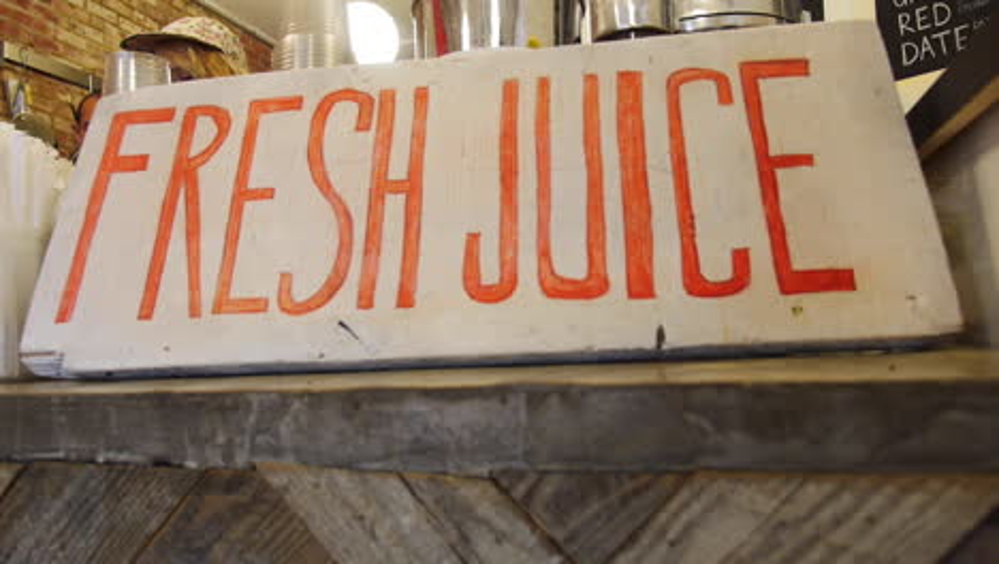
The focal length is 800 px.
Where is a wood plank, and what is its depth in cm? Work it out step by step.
Pixel: (464, 201)
Endpoints: (48, 259), (918, 182)
Size in pixels = sqrt((918 - 48)**2 + (259 - 182)**2) = 873 px
Actual size ~ 95.0 cm
Depth = focal length * actual size / size in pixels = 800 * 95.0 / 873 = 87.1 cm
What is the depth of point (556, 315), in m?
0.822
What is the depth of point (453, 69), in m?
0.986
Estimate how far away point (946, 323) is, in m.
0.764
